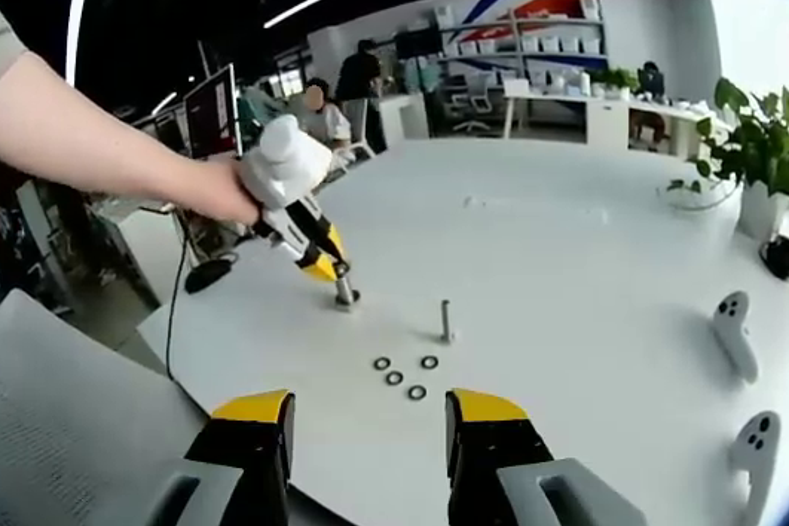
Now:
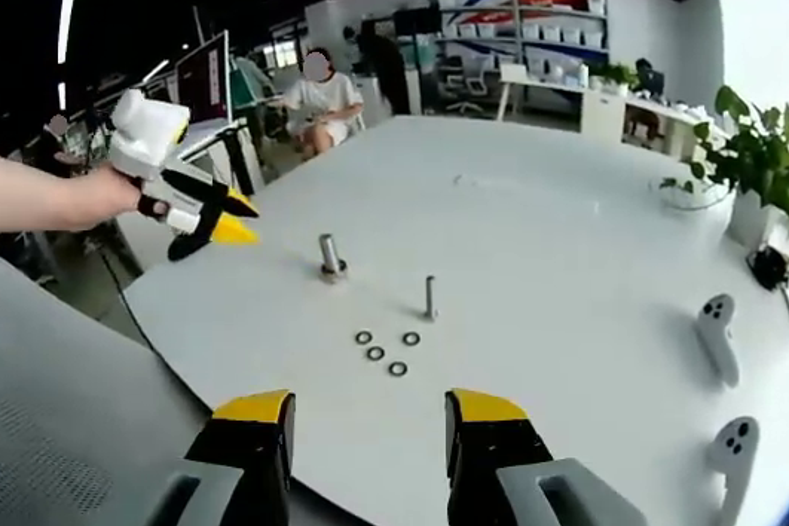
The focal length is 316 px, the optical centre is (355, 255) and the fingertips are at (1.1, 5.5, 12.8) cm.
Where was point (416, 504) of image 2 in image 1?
[427, 520]
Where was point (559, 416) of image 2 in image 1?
[571, 429]
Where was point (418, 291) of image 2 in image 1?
[434, 316]
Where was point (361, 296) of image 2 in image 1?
[377, 323]
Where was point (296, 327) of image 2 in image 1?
[314, 356]
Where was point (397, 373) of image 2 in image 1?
[416, 397]
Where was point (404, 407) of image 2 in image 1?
[421, 430]
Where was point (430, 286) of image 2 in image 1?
[445, 309]
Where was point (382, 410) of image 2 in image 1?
[398, 434]
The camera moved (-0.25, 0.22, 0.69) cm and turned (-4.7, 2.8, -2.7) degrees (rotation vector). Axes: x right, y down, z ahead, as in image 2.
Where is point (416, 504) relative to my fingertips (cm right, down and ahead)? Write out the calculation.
Match in image 1: (427, 520)
Lens distortion: too large to triangulate
Depth ≈ 18.4 cm
Right of the camera ≈ 4.7 cm
Down from the camera ≈ 19.2 cm
Offset = (right, down, depth) − fingertips = (4.7, 19.2, 18.4) − (1.1, 5.5, 12.8) = (3.6, 13.7, 5.6) cm
If I closed now, would that point be between the fingertips? no
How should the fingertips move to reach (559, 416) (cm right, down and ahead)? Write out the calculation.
Match in image 1: (571, 429)
Lens distortion: too large to triangulate
Depth ≈ 21.2 cm
Right of the camera ≈ 18.3 cm
Down from the camera ≈ 14.5 cm
Offset = (right, down, depth) − fingertips = (18.3, 14.5, 21.2) − (1.1, 5.5, 12.8) = (17.2, 9.0, 8.4) cm
If I closed now, would that point be between the fingertips? no
